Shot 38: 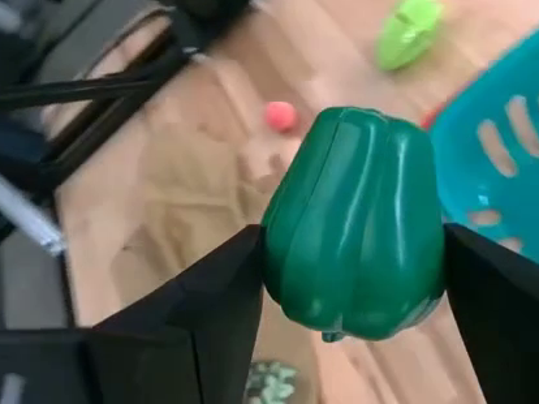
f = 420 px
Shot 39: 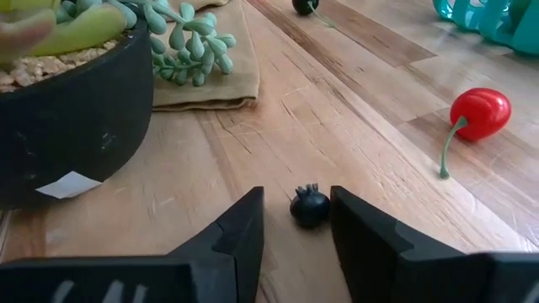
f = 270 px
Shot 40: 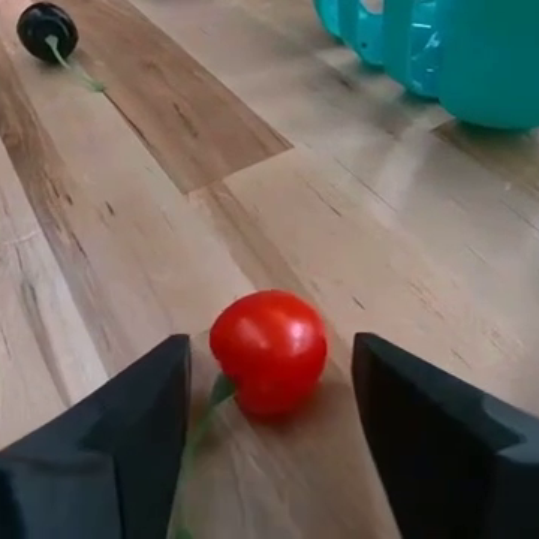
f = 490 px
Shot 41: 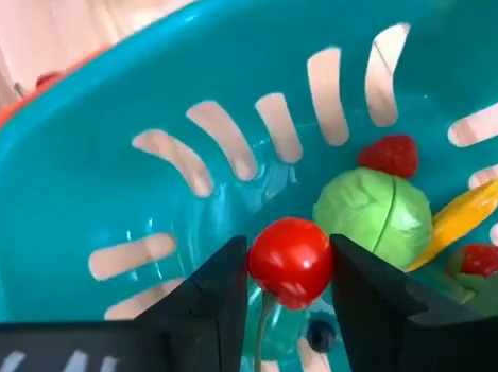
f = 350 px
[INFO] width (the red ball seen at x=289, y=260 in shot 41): 0.02 m
